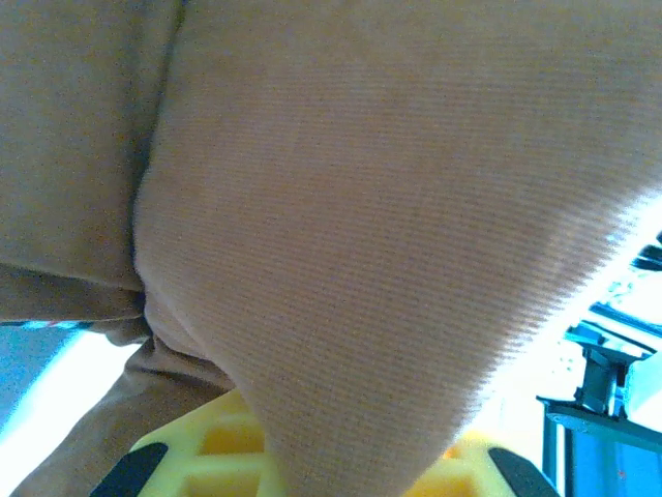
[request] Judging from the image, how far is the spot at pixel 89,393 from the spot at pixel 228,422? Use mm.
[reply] Measured point to point, the spot at pixel 89,393 and the spot at pixel 228,422 are 121 mm apart.
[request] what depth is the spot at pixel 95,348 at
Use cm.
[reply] Measured from the camera, the spot at pixel 95,348 is 15.2 cm away.
